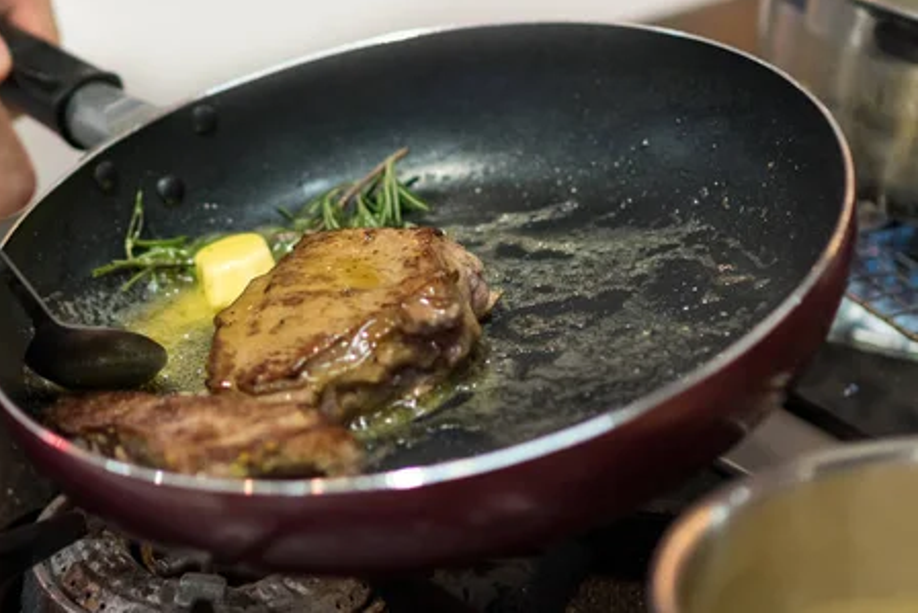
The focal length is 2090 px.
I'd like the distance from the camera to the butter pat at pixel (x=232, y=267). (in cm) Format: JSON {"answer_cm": 74.1}
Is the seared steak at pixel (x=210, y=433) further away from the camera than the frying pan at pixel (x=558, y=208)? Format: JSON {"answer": false}
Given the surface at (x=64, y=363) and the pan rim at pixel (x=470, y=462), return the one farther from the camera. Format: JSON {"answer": "surface at (x=64, y=363)"}
